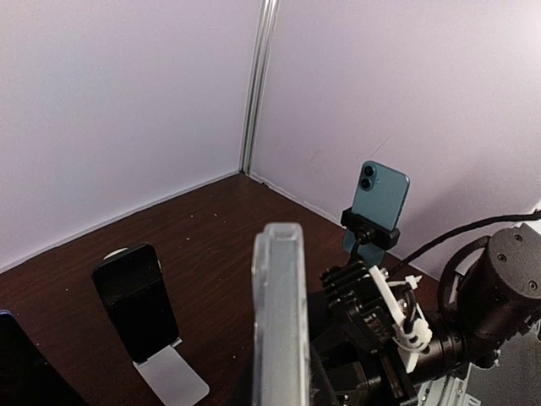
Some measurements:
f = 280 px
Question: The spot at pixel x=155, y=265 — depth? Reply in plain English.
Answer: Depth: 26.9 cm.

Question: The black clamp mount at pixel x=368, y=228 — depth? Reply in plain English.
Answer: Depth: 37.0 cm.

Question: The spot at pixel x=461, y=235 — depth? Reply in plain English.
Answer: Depth: 58.2 cm.

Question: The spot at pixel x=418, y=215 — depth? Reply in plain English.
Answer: Depth: 65.5 cm.

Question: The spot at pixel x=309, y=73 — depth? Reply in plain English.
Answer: Depth: 70.9 cm.

